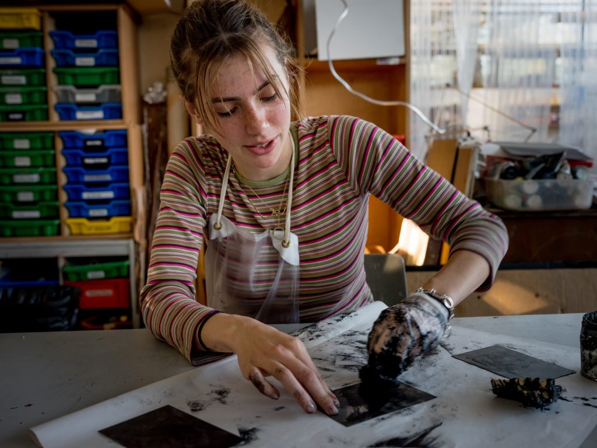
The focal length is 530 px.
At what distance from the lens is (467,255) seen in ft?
3.14

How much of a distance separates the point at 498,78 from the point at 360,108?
2.23ft

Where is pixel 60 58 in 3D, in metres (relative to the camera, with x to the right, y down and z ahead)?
(-1.16, -0.81, 2.58)

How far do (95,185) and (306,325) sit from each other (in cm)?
207

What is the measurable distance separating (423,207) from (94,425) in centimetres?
71

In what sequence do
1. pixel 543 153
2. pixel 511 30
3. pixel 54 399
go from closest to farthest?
1. pixel 54 399
2. pixel 543 153
3. pixel 511 30

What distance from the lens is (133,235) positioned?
269 cm

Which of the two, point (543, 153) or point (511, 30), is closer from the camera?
point (543, 153)

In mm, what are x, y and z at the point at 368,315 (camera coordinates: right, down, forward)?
(136, 177, 1021)

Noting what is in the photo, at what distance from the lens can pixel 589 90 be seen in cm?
252

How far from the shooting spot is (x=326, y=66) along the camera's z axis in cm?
247

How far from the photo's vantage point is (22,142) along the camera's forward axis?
103 inches

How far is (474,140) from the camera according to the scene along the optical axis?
7.63 feet

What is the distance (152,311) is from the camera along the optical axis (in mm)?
944

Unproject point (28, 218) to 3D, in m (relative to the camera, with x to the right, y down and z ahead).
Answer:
(-1.37, -0.03, 2.67)

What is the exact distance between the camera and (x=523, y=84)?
2.57m

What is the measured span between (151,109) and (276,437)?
2.61m

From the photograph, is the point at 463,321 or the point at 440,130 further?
the point at 440,130

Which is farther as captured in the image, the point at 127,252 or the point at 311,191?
the point at 127,252

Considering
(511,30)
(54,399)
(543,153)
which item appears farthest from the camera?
(511,30)

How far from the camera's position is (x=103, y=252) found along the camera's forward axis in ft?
8.70

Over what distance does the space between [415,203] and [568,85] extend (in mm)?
1913

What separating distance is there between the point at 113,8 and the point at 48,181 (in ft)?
3.00
